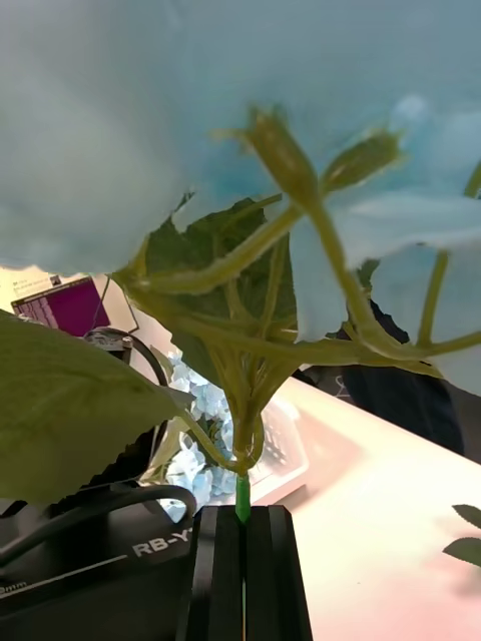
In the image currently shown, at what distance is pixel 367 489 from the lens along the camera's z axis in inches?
21.60

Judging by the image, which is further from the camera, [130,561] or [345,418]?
[345,418]

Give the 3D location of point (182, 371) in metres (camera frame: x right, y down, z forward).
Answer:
(-0.092, 0.086, 0.693)

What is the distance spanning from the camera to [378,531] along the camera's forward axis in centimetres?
47.8

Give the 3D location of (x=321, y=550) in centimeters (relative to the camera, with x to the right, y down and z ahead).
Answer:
(10.6, 28.2, 48.2)

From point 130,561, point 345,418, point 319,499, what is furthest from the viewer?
point 345,418

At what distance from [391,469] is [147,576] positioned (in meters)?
0.52

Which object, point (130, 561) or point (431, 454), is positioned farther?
point (431, 454)

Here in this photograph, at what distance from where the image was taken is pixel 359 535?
0.48 metres

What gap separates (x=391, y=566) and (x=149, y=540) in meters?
0.39

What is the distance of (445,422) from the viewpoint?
2.944 feet

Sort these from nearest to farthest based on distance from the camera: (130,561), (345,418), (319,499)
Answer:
(130,561) < (319,499) < (345,418)

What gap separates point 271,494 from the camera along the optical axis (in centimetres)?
55.8

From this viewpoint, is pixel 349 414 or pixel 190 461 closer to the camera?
pixel 190 461

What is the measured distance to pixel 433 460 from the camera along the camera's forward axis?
557mm

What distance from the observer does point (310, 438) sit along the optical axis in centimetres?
71.1

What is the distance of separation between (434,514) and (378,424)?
0.21 m

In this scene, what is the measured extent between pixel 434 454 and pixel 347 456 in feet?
0.42

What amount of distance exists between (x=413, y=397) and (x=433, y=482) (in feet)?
1.23

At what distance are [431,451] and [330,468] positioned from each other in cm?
15.1

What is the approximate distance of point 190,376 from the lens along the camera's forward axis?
685mm

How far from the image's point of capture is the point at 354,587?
0.42m

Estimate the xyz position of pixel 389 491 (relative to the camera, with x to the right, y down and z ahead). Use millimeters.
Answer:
(210, 231, 533)
